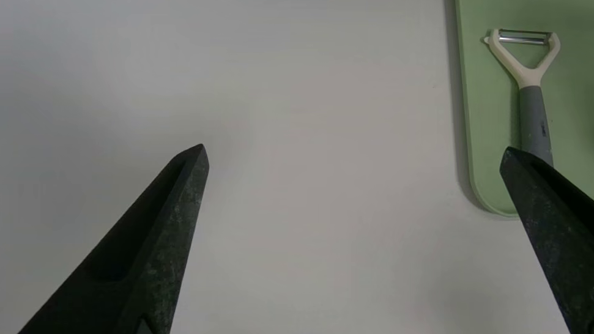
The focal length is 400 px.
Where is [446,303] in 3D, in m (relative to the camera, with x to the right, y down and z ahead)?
(0.122, 0.111, 0.312)

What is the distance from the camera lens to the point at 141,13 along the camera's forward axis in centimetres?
34.2

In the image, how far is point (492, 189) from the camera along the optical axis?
0.327 metres

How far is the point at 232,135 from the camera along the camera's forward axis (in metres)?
0.327

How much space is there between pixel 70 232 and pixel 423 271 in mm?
277

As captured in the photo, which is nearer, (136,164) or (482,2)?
(136,164)

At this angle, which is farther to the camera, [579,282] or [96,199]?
[96,199]

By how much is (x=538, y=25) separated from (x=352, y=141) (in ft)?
0.706

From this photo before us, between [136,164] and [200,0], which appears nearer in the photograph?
[136,164]

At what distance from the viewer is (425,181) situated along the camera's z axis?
329 millimetres

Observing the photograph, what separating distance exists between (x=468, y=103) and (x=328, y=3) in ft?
0.502

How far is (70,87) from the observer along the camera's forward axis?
1.077ft

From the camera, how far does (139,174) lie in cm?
31.9

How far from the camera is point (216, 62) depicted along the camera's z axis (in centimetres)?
33.8

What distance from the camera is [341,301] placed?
0.309 meters

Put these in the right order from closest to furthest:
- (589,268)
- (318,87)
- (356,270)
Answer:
(589,268)
(356,270)
(318,87)

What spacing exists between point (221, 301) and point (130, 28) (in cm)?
23.6

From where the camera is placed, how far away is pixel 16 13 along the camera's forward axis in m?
0.337

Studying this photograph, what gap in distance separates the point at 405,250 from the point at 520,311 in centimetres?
11.1

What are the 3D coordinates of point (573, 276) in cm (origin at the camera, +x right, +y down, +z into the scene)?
(6.5, 2.6, 8.7)

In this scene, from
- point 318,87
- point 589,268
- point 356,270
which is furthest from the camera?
point 318,87

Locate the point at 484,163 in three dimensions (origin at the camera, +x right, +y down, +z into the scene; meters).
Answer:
(0.163, -0.003, 0.331)

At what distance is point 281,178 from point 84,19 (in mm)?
210
